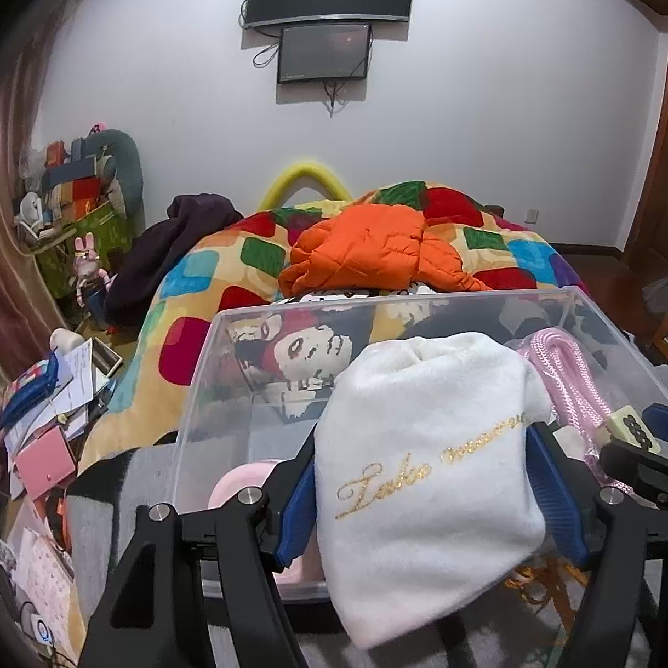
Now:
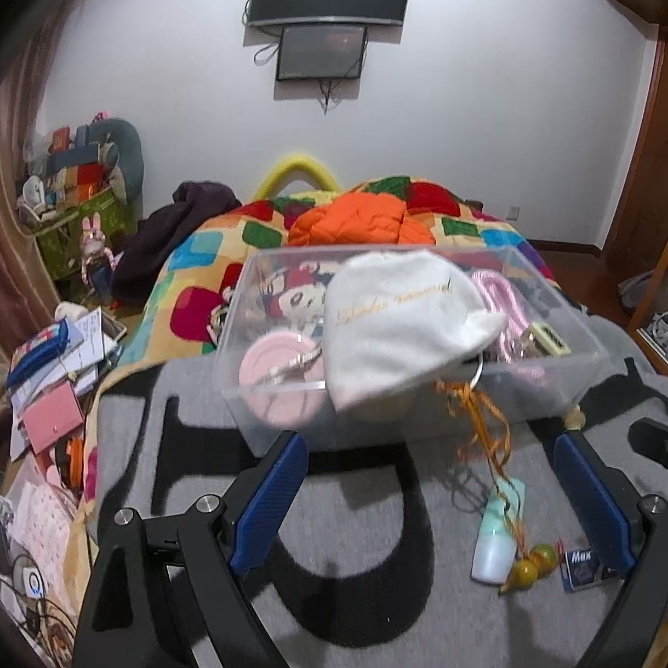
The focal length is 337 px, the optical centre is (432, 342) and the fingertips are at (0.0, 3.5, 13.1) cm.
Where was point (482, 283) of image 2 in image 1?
[544, 351]
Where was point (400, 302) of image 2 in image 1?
[451, 461]
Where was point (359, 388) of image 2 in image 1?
[389, 622]
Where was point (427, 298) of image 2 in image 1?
[496, 448]
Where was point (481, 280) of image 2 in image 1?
[543, 346]
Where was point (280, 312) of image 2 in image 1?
[276, 365]
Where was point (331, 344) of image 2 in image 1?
[334, 548]
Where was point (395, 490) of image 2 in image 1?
[437, 650]
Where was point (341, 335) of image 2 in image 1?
[350, 532]
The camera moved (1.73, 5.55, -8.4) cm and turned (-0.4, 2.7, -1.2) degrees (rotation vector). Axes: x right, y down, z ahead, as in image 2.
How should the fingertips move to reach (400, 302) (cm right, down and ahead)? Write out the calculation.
In image 1: (451, 461)
Lens distortion: small
With the camera's turn undone = (451, 461) rotated by (0.4, -2.7, 1.2) degrees = (433, 458)
Shift in y = 458 - 302 = 156 px
Pixels from centre = 458 - 342 = 116 px
Depth = (focal length × move down - pixels from centre × move ahead) / shift = (337 × 5.55 - 116 × (-8.4)) / 156 = (1870.35 - (-974.4)) / 156 = 2844.75 / 156 = 18.2 cm
Right of the camera = (x - centre x) × depth / focal length = (400 - 432) × 18.2 / 337 = -1.7 cm
Down from the camera = (y - centre y) × depth / focal length = (302 - 342) × 18.2 / 337 = -2.2 cm
Offset = (right, down, depth) - fingertips = (-1.7, -2.2, 18.2) - (0.0, 3.5, 13.1) = (-1.7, -5.7, 5.1) cm
Would closing now pinch that exact spot? no
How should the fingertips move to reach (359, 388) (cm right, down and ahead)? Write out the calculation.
In image 1: (389, 622)
Lens distortion: too large to triangulate
Estimated depth ≈ 15.3 cm
Right of the camera = (x - centre x) × depth / focal length = (359 - 432) × 15.3 / 337 = -3.3 cm
Down from the camera = (y - centre y) × depth / focal length = (388 - 342) × 15.3 / 337 = 2.1 cm
Offset = (right, down, depth) - fingertips = (-3.3, 2.1, 15.3) - (0.0, 3.5, 13.1) = (-3.3, -1.4, 2.2) cm
Would closing now pinch that exact spot? no
